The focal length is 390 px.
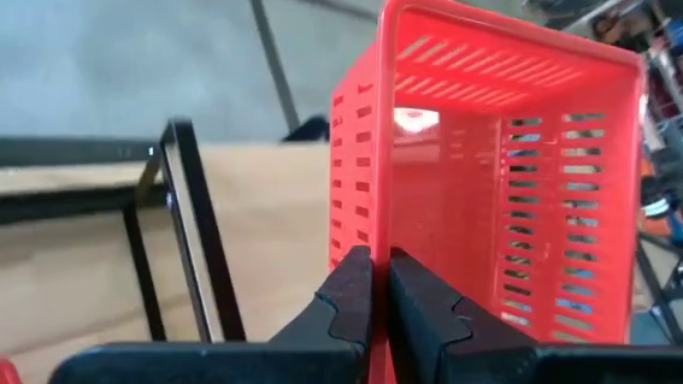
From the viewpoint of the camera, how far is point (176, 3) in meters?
1.566

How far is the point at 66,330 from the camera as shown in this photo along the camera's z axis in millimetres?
294

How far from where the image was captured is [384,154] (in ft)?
0.321

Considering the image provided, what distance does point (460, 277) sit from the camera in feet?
0.591

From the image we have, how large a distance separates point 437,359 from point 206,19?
1826 millimetres

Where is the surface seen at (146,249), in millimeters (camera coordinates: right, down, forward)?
(-175, 52, 352)

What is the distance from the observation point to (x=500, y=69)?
0.471 feet

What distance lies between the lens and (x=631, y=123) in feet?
0.470

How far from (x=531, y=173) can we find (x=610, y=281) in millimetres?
54

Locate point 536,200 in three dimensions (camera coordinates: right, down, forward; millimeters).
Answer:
(88, 4, 174)

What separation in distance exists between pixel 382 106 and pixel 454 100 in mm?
84

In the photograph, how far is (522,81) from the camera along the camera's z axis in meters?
0.154

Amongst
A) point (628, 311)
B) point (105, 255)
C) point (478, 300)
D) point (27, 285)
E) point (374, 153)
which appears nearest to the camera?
point (374, 153)

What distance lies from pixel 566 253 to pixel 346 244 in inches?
3.93

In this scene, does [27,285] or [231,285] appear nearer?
[231,285]

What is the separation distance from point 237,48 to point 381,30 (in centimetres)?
173.0

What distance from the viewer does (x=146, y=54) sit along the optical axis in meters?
1.396

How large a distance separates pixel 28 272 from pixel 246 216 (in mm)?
164

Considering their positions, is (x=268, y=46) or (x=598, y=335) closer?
(x=598, y=335)

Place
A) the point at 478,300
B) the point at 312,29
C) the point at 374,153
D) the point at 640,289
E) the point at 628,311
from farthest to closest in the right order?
1. the point at 312,29
2. the point at 640,289
3. the point at 478,300
4. the point at 628,311
5. the point at 374,153

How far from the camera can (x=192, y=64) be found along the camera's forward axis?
1499mm

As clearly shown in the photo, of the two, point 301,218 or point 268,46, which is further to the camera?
point 268,46

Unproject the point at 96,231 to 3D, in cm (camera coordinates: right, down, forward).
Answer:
(-20.7, 3.4, 33.2)
